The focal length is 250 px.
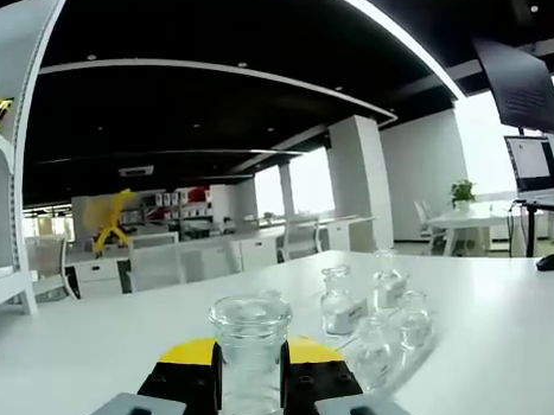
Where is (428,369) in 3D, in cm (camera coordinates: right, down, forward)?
(21.7, 21.6, 24.4)

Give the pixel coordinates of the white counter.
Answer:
(527, 355)

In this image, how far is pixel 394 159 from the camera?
507.3 cm

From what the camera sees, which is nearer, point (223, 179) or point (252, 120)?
point (252, 120)

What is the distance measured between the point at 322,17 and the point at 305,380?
9.637 feet

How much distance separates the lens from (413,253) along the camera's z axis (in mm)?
3798

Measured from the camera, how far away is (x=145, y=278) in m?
0.844

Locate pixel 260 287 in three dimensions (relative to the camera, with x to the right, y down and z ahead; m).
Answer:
(-0.051, 0.260, 0.786)

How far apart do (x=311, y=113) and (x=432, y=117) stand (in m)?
2.579

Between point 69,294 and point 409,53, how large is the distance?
179.08 inches

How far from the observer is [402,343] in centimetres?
27.6

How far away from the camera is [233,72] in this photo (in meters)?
2.858

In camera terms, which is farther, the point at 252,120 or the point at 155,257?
the point at 252,120

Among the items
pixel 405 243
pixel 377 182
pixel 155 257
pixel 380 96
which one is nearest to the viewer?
pixel 155 257

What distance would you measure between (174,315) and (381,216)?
4.283 meters

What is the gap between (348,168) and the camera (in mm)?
4498

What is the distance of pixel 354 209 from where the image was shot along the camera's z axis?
4453mm

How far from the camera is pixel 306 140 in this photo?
562.8cm

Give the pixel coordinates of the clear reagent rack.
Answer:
[406,372]
